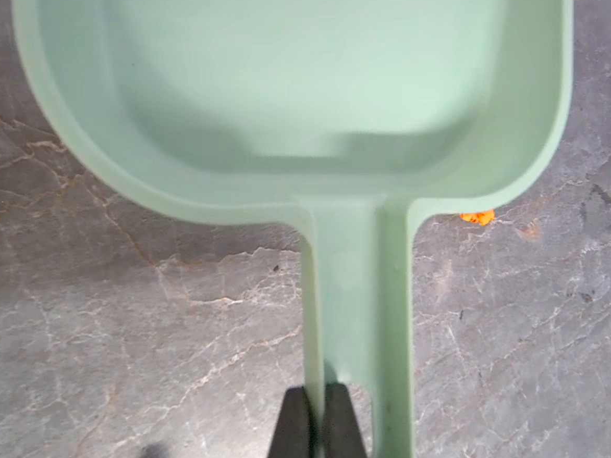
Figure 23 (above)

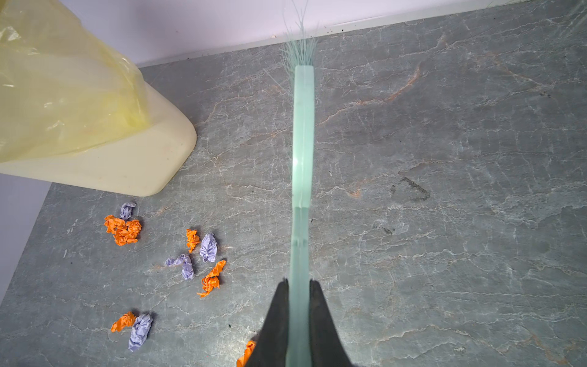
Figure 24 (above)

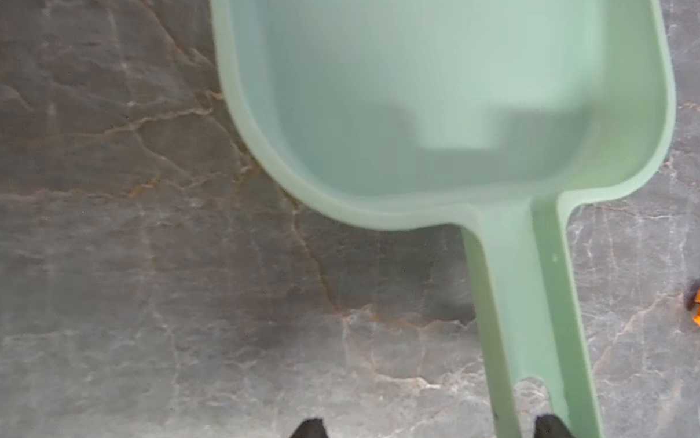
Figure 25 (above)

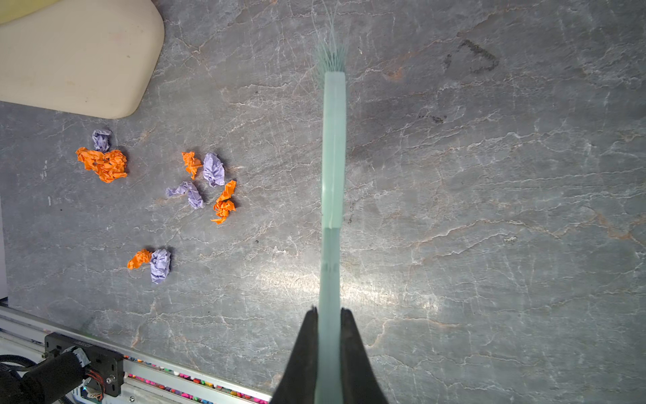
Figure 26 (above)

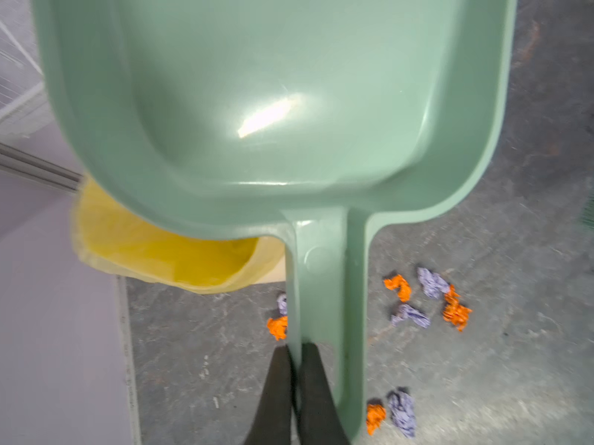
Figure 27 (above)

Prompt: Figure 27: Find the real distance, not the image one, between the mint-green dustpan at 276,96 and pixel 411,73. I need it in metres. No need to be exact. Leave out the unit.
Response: 0.06

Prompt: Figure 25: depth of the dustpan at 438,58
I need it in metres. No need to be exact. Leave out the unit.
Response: 0.13

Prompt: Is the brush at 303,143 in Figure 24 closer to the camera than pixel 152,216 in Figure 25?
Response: Yes

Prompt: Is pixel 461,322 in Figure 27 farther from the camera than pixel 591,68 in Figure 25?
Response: Yes

